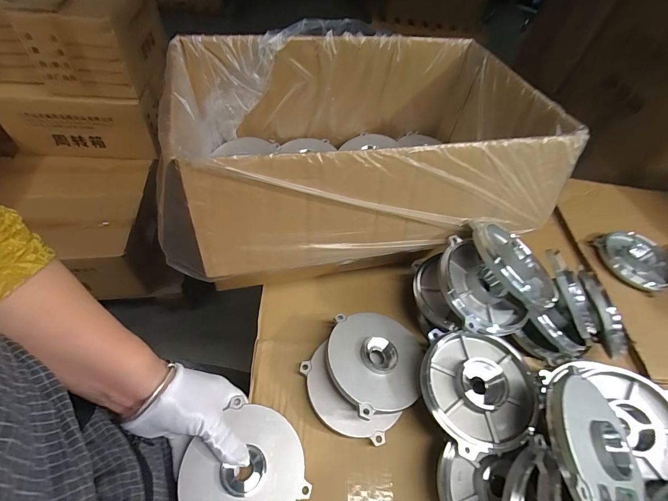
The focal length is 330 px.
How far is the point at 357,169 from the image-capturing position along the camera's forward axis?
311 millimetres

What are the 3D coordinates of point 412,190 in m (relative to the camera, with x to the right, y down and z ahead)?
(0.082, -0.063, 0.342)

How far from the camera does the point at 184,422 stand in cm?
28.7

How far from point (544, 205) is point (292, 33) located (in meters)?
0.404

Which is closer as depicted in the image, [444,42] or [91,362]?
[91,362]

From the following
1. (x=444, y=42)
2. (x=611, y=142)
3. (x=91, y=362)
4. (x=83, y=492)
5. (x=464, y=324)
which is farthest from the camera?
(x=611, y=142)

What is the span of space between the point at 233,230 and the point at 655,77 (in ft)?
4.765

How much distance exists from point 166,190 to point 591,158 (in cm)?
133.3

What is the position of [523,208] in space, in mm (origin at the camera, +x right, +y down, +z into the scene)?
(236, -53, 409)

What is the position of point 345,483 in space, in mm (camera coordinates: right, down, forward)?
(12, 240, 337)

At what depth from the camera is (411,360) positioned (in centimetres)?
37.0

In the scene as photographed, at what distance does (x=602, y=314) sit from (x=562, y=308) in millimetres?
42

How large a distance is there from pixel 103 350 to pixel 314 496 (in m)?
0.245

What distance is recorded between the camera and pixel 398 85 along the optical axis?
0.538 m

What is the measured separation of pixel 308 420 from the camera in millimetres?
359

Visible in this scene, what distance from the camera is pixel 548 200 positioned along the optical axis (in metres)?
0.415

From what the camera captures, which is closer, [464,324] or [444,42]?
[464,324]

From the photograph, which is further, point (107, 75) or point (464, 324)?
point (107, 75)

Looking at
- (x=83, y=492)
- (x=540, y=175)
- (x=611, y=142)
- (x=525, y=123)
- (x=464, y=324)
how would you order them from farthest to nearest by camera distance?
(x=611, y=142)
(x=525, y=123)
(x=540, y=175)
(x=464, y=324)
(x=83, y=492)

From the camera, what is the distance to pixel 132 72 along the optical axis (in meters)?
0.974

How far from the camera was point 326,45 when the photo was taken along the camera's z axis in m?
0.453

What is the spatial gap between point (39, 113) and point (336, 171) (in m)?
1.145

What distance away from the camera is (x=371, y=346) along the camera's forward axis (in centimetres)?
36.9
